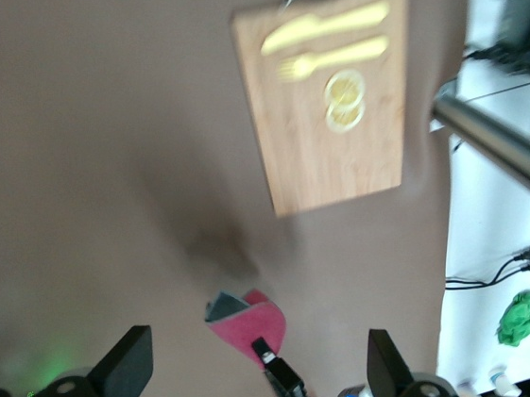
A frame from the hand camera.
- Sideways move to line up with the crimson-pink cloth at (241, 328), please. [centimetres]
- Left 5.4 centimetres.
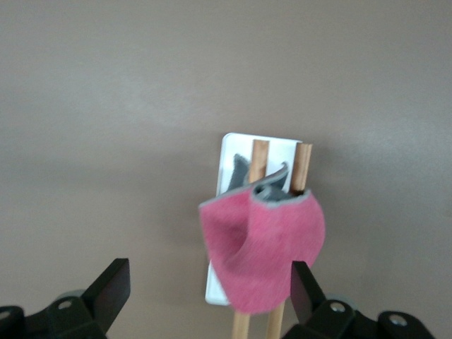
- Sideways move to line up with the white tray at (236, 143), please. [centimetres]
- Right 2.0 centimetres.
